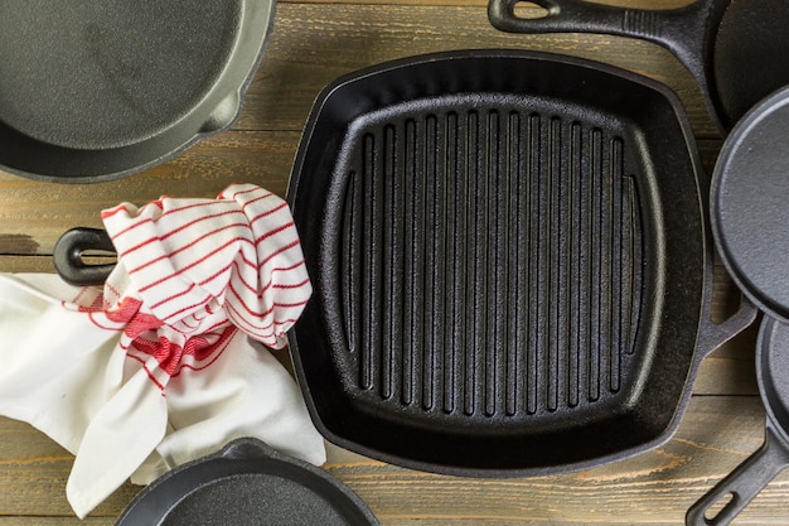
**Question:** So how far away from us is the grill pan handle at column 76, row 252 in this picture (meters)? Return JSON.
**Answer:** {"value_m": 0.742}

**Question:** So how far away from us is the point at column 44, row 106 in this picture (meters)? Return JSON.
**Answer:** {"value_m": 0.802}

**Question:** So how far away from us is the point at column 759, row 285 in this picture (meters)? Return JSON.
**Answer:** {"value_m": 0.801}

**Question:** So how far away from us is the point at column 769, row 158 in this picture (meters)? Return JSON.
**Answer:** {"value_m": 0.805}

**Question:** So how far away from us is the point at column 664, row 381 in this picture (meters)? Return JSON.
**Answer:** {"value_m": 0.828}

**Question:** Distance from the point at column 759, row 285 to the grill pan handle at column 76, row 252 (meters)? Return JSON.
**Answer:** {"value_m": 0.445}

